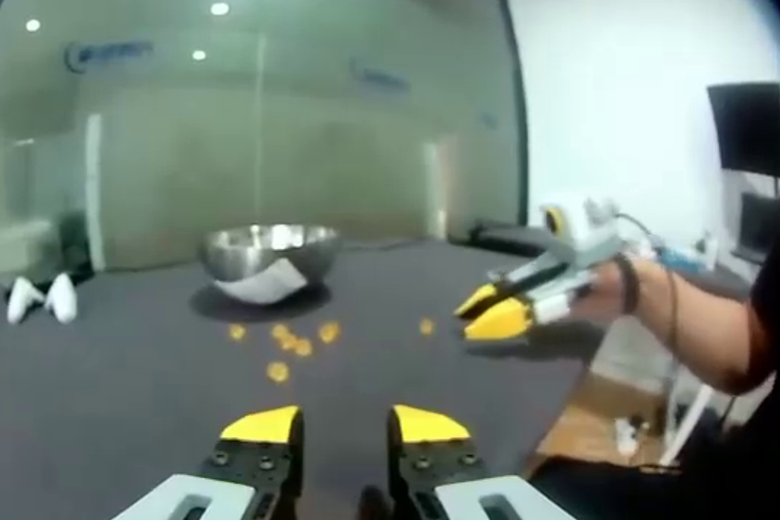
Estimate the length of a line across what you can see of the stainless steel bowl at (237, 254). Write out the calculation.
True size ≈ 16.6 cm
Edges: (200, 251), (335, 255)
Size in the image = √((335 - 200)² + (255 - 251)²) = 135 px
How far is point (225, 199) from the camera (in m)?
0.684
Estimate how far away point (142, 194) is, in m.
0.575
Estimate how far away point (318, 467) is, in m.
0.145
